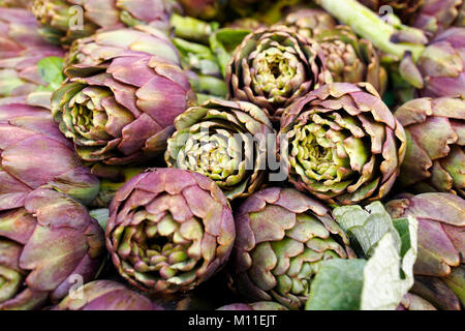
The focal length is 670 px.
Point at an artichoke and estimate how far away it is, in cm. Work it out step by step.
Position in the image: (121, 107)
Edges: (60, 126), (189, 86)
Size in the image = √((189 − 60)² + (126 − 86)²) = 135 px
Physical size ≈ 9.0 cm
Distance = focal length × physical size ÷ size in the image = 670 × 9.0 ÷ 135 = 44.7 cm
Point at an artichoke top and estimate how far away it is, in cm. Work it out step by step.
Position in the image: (342, 144)
Edges: (282, 116), (399, 170)
Size in the image = √((399 − 282)² + (170 − 116)²) = 129 px
Physical size ≈ 8.1 cm
Distance = focal length × physical size ÷ size in the image = 670 × 8.1 ÷ 129 = 42.1 cm
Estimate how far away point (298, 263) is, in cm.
39.7
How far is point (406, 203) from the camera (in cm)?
43.1
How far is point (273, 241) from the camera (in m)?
0.407
